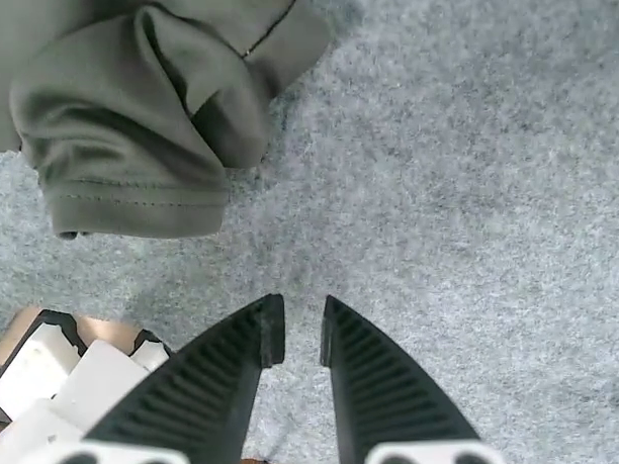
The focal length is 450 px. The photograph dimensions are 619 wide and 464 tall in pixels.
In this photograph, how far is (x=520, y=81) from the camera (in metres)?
0.18

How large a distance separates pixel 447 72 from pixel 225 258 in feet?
0.43

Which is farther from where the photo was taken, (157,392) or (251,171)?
(251,171)

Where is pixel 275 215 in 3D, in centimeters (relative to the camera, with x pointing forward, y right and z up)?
(21.3, -1.6, 0.8)

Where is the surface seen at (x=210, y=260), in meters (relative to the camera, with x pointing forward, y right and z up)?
(0.225, -0.049, -0.014)

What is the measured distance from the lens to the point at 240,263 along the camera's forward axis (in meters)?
0.23

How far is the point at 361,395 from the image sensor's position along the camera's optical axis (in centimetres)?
9.3

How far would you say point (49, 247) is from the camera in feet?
0.74

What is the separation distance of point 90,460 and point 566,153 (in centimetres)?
20.2

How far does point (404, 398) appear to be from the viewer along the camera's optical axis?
91 mm

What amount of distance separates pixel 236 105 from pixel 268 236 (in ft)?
0.24

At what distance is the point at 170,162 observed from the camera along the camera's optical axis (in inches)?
5.98

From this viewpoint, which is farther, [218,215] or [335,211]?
[335,211]

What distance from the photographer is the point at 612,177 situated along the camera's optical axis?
19.8 centimetres

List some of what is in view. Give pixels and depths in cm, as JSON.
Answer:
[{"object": "olive shirt", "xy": [133, 122], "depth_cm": 14.7}]

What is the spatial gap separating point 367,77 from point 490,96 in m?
0.05

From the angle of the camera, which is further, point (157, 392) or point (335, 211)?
point (335, 211)

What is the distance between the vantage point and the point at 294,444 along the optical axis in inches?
10.90
